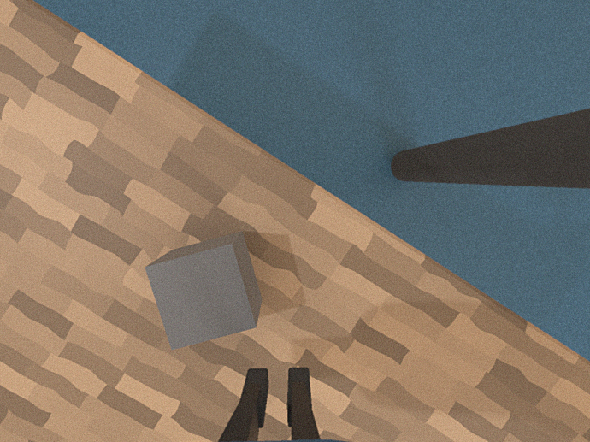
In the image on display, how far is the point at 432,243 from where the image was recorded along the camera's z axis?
1.124 m

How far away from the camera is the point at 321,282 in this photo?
0.206 metres

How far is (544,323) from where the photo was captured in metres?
1.160

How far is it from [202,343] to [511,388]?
0.177m

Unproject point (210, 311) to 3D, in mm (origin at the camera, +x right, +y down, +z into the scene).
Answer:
(-37, 40, 166)

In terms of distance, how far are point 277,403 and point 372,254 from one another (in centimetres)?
10.0

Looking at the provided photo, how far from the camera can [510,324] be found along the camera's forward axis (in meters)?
0.211

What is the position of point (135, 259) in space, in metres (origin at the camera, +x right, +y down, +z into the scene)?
(-0.085, 0.021, 0.202)

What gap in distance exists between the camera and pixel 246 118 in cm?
107.1

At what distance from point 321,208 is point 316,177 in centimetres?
90.2

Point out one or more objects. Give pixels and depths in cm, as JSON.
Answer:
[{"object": "cube", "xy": [205, 290], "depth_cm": 16.5}]

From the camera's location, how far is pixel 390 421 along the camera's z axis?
216 millimetres

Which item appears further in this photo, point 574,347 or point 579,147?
point 574,347

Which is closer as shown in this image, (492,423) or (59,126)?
(59,126)

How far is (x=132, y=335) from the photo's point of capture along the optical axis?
0.679 ft

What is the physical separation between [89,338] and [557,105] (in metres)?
1.292

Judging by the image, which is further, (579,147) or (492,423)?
(579,147)

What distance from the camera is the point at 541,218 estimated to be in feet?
3.681
